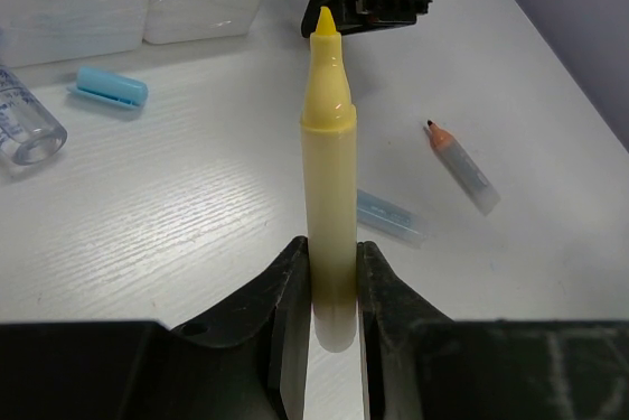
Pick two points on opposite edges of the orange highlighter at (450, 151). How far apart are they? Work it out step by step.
Real size ≈ 10.2 cm
Opposite edges: (428, 121), (492, 207)
Size in pixels = √((492 - 428)² + (207 - 121)²) = 107 px
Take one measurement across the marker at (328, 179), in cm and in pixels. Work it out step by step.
Real size ≈ 1.3 cm
Opposite edges: (304, 179), (355, 179)
Size in pixels = 355 - 304 = 51 px
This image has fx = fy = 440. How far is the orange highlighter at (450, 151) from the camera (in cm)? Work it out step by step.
Distance from the camera = focal length · real size / size in pixels = 440 · 10.2 / 107 = 41.9 cm
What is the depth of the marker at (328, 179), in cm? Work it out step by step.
Distance from the camera = focal length · real size / size in pixels = 440 · 1.3 / 51 = 11.2 cm
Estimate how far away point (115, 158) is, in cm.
27.4
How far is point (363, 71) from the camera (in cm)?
41.6
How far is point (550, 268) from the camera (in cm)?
42.5
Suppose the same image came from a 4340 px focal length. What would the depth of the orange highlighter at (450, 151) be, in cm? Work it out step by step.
Distance from the camera = focal length · real size / size in pixels = 4340 · 10.2 / 107 = 413.7 cm
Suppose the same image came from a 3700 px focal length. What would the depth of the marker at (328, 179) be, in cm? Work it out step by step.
Distance from the camera = focal length · real size / size in pixels = 3700 · 1.3 / 51 = 94.3 cm
